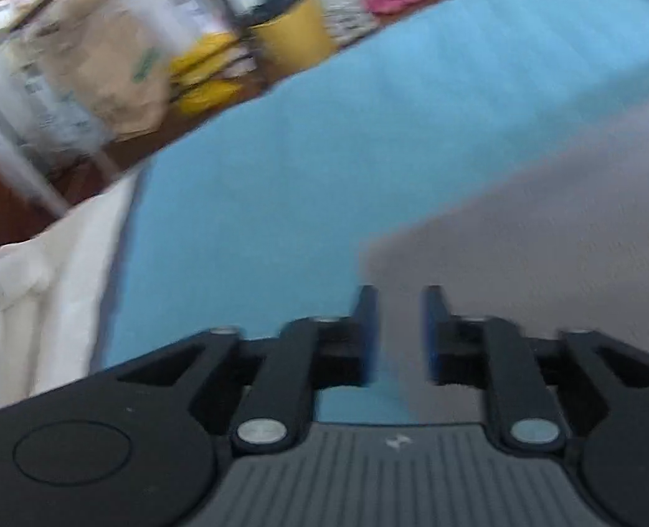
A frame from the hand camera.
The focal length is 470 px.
**what depth is point 446,97 at**
approx. 28.6 cm

**From where this photo was taken, how far away is point 151,288?**
approx. 32.8 cm

**How much farther into the scene does point 266,29 lie than point 186,178?**
approx. 86.4 cm

**How much farther away does point 153,89 sit than point 286,407?**
approx. 130.1 cm

**How far away does point 230,54 sit from the point where this was shot?**
approx. 153.3 cm

**Not the pixel distance, the real one: how far is point 446,97 from point 151,288?**
approx. 24.9 cm

**Can you measure point 266,29 to point 186,178?**
approx. 106.2 cm

**Measure how far point 153,89 and point 230,54 are from each other.**
approx. 33.2 cm

